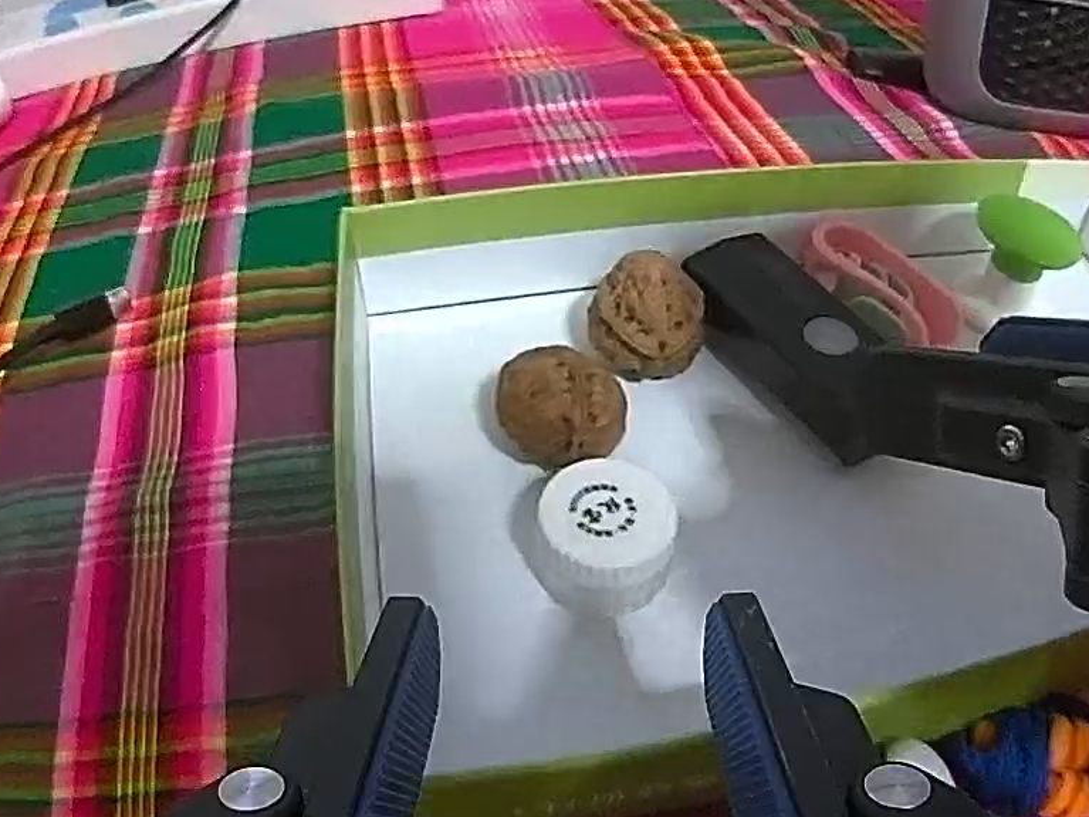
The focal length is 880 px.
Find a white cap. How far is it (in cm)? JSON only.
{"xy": [605, 536], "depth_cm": 16.0}
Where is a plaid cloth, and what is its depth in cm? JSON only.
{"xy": [74, 428], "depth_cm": 20.3}
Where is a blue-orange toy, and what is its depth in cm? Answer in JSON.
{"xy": [1022, 762], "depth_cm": 13.1}
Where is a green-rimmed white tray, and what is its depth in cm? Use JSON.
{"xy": [855, 625], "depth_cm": 16.7}
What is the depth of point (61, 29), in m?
0.346
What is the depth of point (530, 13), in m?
0.388
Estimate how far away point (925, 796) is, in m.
0.074
